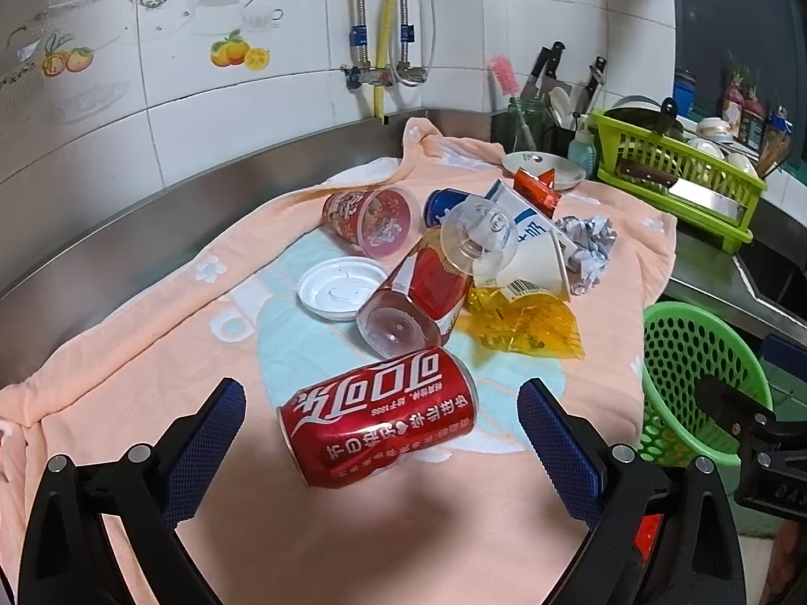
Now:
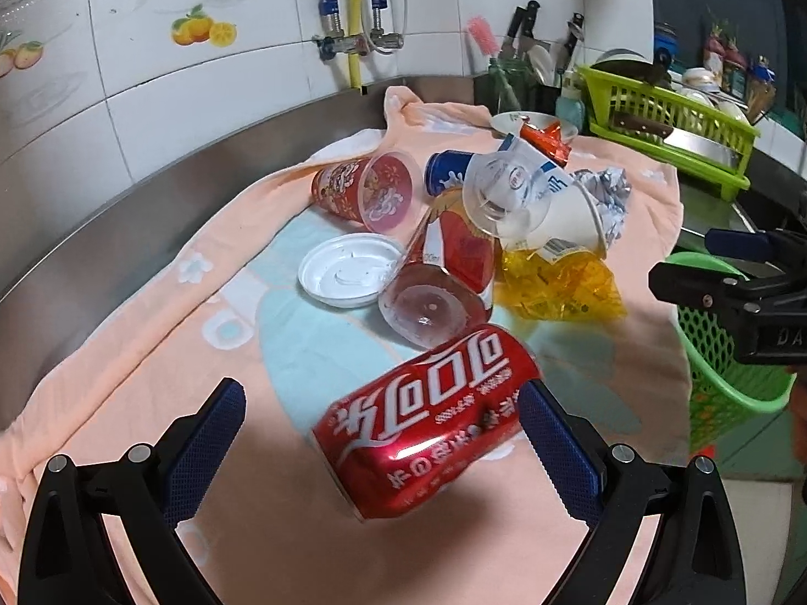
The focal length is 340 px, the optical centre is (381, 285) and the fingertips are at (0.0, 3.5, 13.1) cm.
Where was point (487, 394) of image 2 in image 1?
[416, 400]
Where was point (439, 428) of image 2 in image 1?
[373, 419]
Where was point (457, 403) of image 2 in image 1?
[391, 403]
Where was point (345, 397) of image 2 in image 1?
[309, 387]
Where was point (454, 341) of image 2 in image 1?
[403, 356]
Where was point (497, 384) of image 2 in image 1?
[428, 393]
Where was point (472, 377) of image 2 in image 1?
[408, 385]
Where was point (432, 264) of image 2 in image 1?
[398, 292]
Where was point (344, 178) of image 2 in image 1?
[349, 206]
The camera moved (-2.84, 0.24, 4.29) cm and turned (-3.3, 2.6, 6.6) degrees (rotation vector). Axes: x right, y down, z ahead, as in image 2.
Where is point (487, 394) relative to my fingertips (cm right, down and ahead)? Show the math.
Match in image 1: (416, 400)
Lens distortion: too large to triangulate
Depth ≈ 13.8 cm
Right of the camera ≈ 4.6 cm
Down from the camera ≈ 4.8 cm
From the fingertips = (right, down, depth) − fingertips = (4.6, 4.8, 13.8) − (0.0, 3.5, 13.1) = (4.6, 1.3, 0.7) cm
Would closing now pinch that exact spot? maybe
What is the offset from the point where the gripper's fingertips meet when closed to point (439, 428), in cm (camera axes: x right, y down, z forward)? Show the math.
Match in image 1: (373, 419)
Lens distortion: small
Without the rotation = (373, 419) rotated by (3.3, -2.6, -6.6) degrees = (372, 398)
Disparity in x = 372 − 439 = -67 px
Pixels from centre = 372 − 381 = -9 px
Depth = (focal length × move right − pixels from centre × move ahead) ÷ disparity = (340 × (-2.84) − (-9) × 4.29) ÷ (-67) = (-965.6 − (-38.61)) ÷ (-67) = -926.99 ÷ (-67) = 13.8 cm
Right of the camera ≈ 2.5 cm
Down from the camera ≈ 6.2 cm
From the fingertips = (right, down, depth) − fingertips = (2.5, 6.2, 13.8) − (0.0, 3.5, 13.1) = (2.5, 2.7, 0.7) cm
Would closing now pinch that exact spot? no
